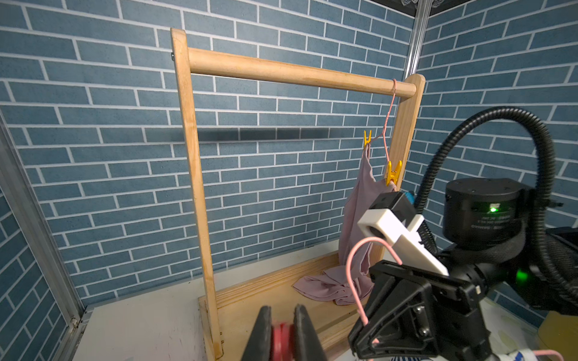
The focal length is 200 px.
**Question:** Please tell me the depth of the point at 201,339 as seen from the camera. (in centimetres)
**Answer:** approximately 49.3 cm

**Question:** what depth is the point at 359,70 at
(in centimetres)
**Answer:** approximately 71.7 cm

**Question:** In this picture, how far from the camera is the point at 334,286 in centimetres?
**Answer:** approximately 62.2 cm

